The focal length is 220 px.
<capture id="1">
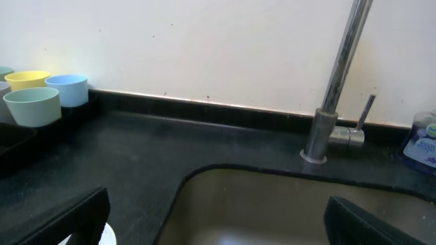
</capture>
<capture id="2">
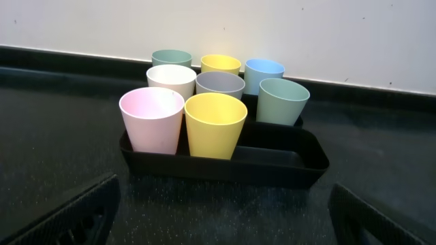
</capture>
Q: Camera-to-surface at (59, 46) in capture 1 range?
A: ~19.8 inches.
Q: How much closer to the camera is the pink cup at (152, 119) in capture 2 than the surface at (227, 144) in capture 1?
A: 8.4 inches.
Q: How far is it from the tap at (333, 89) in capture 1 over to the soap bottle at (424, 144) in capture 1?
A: ~8.4 inches.
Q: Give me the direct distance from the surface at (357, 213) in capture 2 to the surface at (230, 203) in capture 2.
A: ~8.0 inches.
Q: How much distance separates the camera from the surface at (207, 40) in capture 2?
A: ~17.7 inches.
